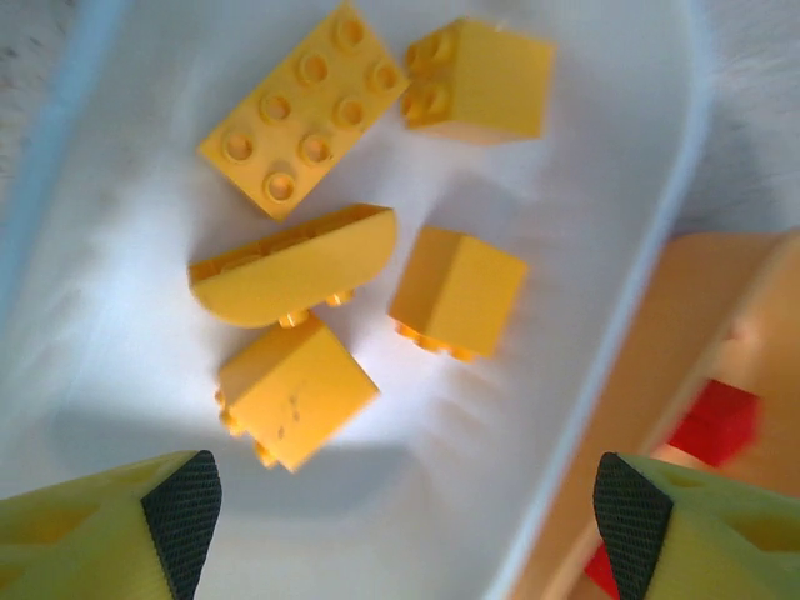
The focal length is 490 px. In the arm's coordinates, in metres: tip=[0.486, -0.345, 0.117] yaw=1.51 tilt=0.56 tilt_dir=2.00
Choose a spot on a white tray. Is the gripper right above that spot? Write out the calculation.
White tray: pixel (588, 225)
Where the gripper would land: (302, 368)
Error right in the image: about 0.111 m
Error up in the image: about 0.041 m
Image right, in the arm's axes = (cos(yaw), sin(yaw)) = (cos(1.51), sin(1.51)) = (0.061, 0.998)
Image up, in the arm's axes = (-sin(yaw), cos(yaw)) = (-0.998, 0.061)
Move = error right * image right + error up * image up = 0.111 * (0.061, 0.998) + 0.041 * (-0.998, 0.061) = (-0.034, 0.113) m
New position = tip + move = (0.486, -0.345) + (-0.034, 0.113) = (0.452, -0.232) m
Length of the move = sqrt((-0.034)^2 + 0.113^2) = 0.118 m
Lined up (within 0.02 m)? 0.118 >= 0.02, so no
